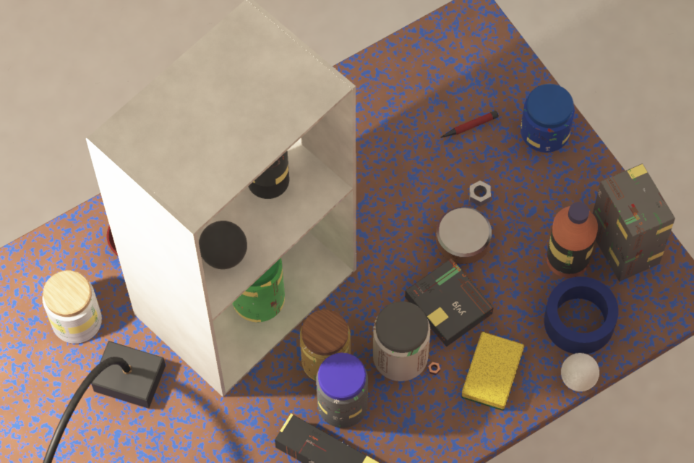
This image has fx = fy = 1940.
- please estimate depth for the ball at (223, 244)
- ~2.62 metres
- Estimate the distance that separates the ball at (223, 244) and the jar at (71, 307).
- ~0.34 metres
- If I'm looking through this camera, how far away is the jar at (71, 307)?
- ~2.85 metres
- Check if the spot at pixel (126, 275) is closer to camera than the spot at pixel (584, 108). (Y/N)
- Y
- Is the spot at pixel (122, 351) at a shallower depth than the spot at pixel (322, 32)? (Y/N)
- Y
- Can you tell how far the can at (463, 235) is from the camera?
- ~2.98 metres
- The spot at pixel (527, 130) and the can at (463, 235): distance?
- ~0.20 metres
- Range to the spot at pixel (148, 357)?
- ~2.89 metres
